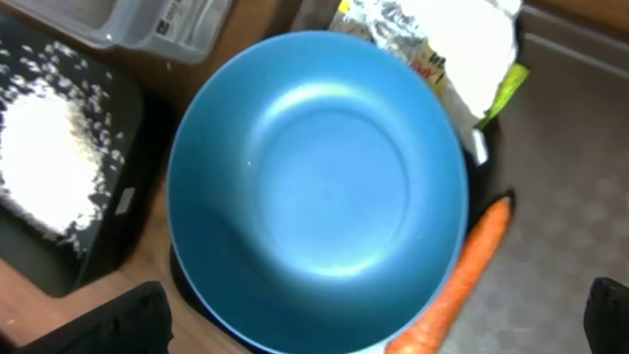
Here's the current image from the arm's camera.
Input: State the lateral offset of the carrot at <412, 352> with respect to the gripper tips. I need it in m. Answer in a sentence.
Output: The side offset from the fingertips to the carrot at <412, 352> works out to 0.026 meters to the right.
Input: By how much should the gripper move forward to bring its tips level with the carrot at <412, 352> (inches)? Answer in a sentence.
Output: The carrot at <412, 352> lies ahead of the gripper tips, along the gripper axis, by 4.6 inches.
